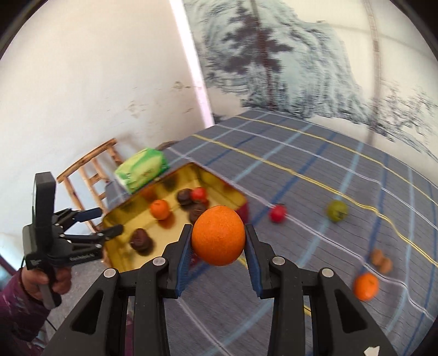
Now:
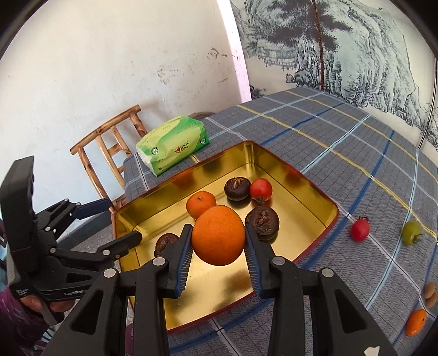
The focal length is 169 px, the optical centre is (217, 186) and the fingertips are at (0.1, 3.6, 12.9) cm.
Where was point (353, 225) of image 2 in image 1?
[272, 211]
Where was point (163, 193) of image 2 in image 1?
[135, 204]
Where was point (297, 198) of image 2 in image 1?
[230, 199]
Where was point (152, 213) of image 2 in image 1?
[128, 219]
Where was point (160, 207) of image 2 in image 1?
[133, 214]
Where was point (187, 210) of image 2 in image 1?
[151, 213]
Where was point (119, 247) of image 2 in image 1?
[108, 232]
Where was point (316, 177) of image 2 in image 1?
[245, 182]
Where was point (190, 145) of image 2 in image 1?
[153, 170]
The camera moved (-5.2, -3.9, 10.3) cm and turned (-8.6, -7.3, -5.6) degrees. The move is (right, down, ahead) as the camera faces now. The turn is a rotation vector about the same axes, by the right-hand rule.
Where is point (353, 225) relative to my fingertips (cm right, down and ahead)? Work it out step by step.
Match in image 1: (272, 211)
Lens distortion: too large to triangulate
Depth: about 15.8 cm
Right of the camera: about 17.2 cm
Down from the camera: about 4.9 cm
From the fingertips = (right, down, depth) - fingertips = (17.2, 4.9, 15.8) - (0.1, 3.6, 12.9) = (17.1, 1.3, 2.9) cm
Between the fingers? no
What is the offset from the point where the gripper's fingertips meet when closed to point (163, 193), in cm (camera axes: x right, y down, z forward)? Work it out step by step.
Match in image 1: (135, 204)
Lens distortion: small
Without the rotation = (135, 204) rotated by (8.6, 7.3, 5.6) degrees = (160, 172)
Disparity in y = 172 - 193 = -21 px
Pixels from centre = 172 - 186 = -14 px
Depth = (focal length * move down - pixels from centre * move ahead) / disparity = (169 * (-3.9) - (-14) * 10.3) / (-21) = (-659.1 - (-144.2)) / (-21) = -514.9 / (-21) = 24.5 cm
Right of the camera: about -8.2 cm
Down from the camera: about 1.0 cm
From the fingertips = (right, down, depth) - fingertips = (-8.2, 1.0, 24.5) - (0.1, 3.6, 12.9) = (-8.3, -2.6, 11.6) cm
Between the fingers? no
